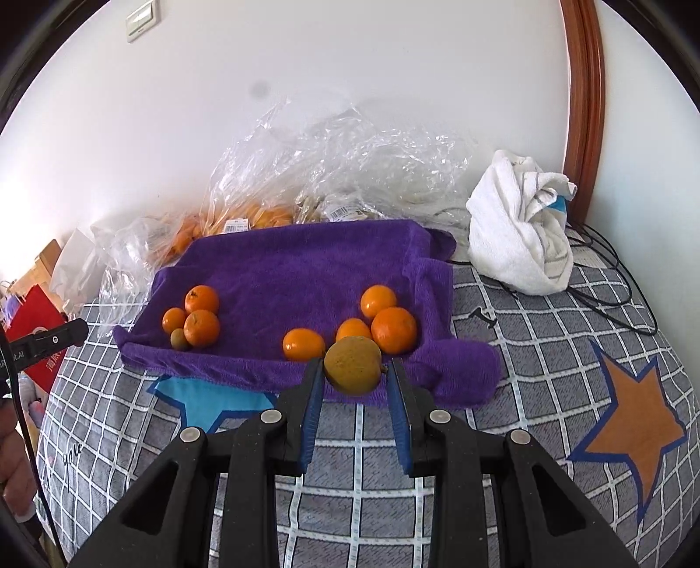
<question>Distance of the yellow-brown pear-like fruit seen at (353, 365) from camera < 5 cm?</question>
<answer>no</answer>
<question>Identify whichever of the bundled white cloth seen at (520, 227) and the spot at pixel (423, 452) lies farther from the camera. Tell me briefly.</question>
<answer>The bundled white cloth seen at (520, 227) is further.</answer>
<question>From where this photo was taken, how far away is the spot at pixel (413, 291)? Tell me briefly.</question>
<answer>Roughly 26.3 cm.</answer>
<question>The spot at pixel (172, 332) and the spot at pixel (216, 245): which is further from the camera? Tell me briefly.</question>
<answer>The spot at pixel (216, 245) is further.</answer>
<question>What's the depth of the spot at pixel (331, 416) in this frame? Tell me briefly.</question>
<answer>Depth: 19.9 cm.</answer>
<question>What's the camera's distance to the spot at pixel (367, 378)? Tell me briefly.</question>
<answer>The spot at pixel (367, 378) sits about 10.9 cm away.</answer>
<question>Please verify whether the lens is less than 10 cm from the spot at pixel (489, 325).</question>
<answer>no</answer>
